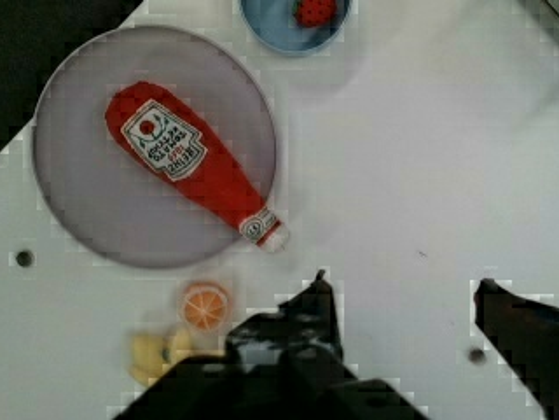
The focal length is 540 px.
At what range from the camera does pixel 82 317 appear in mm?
557

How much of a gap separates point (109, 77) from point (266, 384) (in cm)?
49.3

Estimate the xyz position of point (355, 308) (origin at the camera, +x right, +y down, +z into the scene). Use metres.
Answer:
(0.077, 0.100, 0.542)

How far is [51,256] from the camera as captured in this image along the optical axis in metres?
0.559

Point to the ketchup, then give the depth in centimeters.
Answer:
(191, 165), 50.9 centimeters

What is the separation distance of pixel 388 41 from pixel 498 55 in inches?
4.41

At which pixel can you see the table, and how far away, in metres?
[432,175], 0.542 metres

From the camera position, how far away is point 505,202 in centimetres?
53.6

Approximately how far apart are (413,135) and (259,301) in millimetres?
231

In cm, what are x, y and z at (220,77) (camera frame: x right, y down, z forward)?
(-5.9, -13.4, 55.0)

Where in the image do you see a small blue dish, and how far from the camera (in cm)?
[275,30], 54.4 cm

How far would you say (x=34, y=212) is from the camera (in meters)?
0.561

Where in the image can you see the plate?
[82,210]

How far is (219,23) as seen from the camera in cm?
55.5

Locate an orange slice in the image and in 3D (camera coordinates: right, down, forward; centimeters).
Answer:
[205, 305], at (-7.5, 9.6, 54.9)

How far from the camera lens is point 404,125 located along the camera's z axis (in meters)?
0.547

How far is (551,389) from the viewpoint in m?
0.134

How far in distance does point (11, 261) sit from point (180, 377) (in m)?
0.526

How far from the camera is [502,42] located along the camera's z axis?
1.767ft
